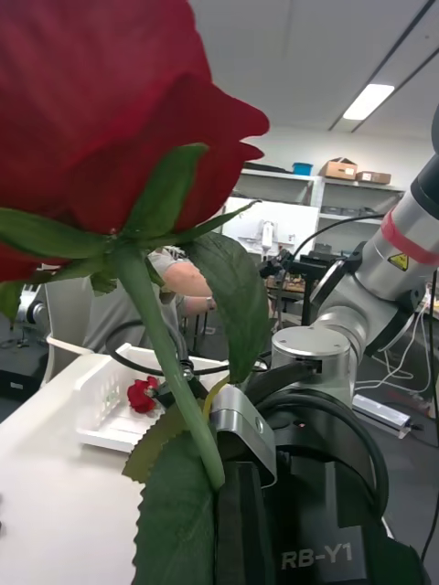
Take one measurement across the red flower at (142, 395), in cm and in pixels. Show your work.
True span ~ 6.9 cm
Opposite edges: (142, 380), (142, 412)
Span in pixels = 412 - 380 = 32 px
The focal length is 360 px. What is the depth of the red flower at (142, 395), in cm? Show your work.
Depth = focal length * true span / span in pixels = 360 * 6.9 / 32 = 77.6 cm
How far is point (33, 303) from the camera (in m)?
2.066
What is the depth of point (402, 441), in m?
2.119
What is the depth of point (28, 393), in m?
2.098
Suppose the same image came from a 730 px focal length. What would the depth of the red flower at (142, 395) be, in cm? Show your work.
Depth = focal length * true span / span in pixels = 730 * 6.9 / 32 = 157.4 cm
